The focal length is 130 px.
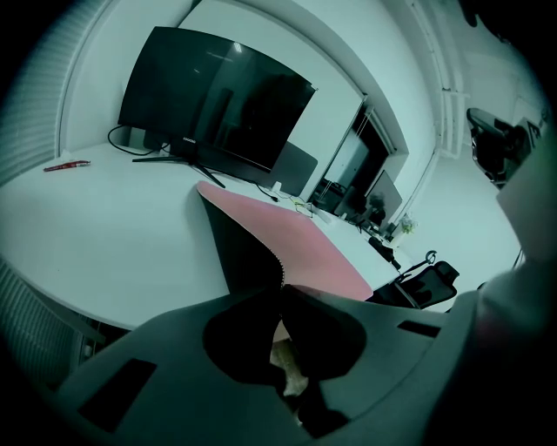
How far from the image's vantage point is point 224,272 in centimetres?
17.8

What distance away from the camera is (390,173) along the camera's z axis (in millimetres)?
1254

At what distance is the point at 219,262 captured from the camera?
183mm

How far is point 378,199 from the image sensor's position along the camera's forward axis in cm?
88.4

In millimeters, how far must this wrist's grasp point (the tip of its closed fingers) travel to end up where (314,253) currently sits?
251

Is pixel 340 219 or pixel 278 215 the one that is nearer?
pixel 278 215

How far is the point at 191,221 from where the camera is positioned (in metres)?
0.22

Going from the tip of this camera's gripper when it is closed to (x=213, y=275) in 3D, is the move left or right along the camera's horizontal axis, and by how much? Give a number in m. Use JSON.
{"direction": "left", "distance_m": 0.096}

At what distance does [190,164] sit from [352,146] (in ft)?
4.56

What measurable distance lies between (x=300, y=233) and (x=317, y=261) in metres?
0.11

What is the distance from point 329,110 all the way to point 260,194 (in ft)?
2.71

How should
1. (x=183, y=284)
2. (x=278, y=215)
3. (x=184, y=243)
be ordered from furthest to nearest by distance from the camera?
(x=278, y=215), (x=184, y=243), (x=183, y=284)

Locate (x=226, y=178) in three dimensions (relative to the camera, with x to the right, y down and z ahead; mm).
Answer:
(-221, -195, 538)

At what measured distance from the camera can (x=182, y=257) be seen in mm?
157

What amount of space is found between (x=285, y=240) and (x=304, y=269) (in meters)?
0.09

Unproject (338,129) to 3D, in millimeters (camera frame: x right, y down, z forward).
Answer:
(475, -722, 837)

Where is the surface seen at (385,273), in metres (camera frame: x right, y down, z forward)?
(0.506, 0.235, 0.489)

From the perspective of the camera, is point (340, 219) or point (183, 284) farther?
point (340, 219)

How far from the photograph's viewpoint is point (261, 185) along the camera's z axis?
0.66 metres

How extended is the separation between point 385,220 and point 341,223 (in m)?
0.71

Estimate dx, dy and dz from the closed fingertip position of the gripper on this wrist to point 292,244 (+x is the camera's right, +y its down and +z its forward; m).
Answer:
(0.031, 0.001, 0.217)

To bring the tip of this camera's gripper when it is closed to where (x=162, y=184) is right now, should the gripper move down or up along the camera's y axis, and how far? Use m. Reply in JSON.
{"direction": "up", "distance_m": 0.152}

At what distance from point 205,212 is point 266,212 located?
196 mm

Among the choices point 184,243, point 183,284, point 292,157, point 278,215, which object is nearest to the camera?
point 183,284

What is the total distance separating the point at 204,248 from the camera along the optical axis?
19.2cm

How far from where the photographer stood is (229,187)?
46.1cm

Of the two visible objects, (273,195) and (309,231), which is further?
(273,195)
